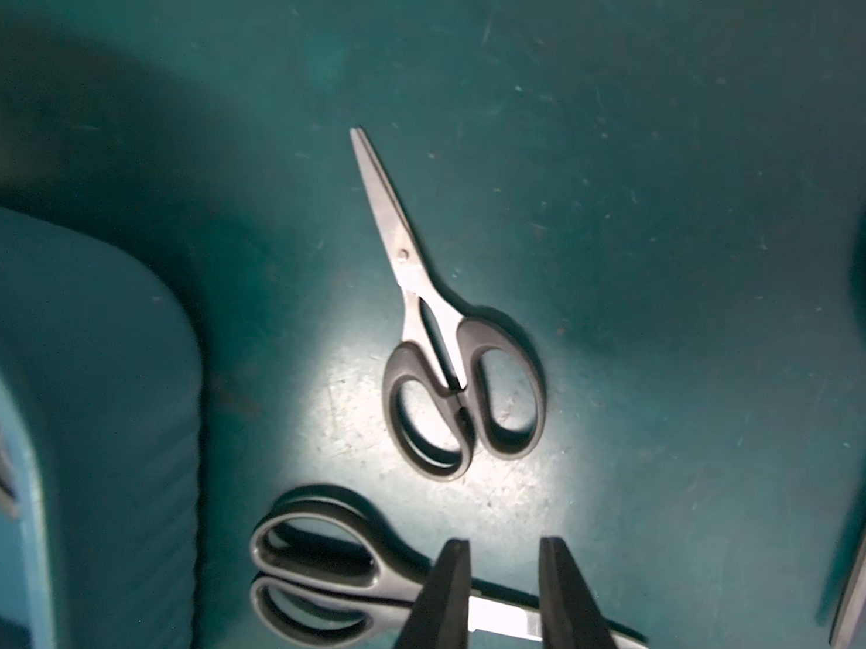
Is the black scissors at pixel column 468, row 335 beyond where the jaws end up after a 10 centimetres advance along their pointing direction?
No
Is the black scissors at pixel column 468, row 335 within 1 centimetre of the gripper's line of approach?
No
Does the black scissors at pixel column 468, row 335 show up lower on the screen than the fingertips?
No
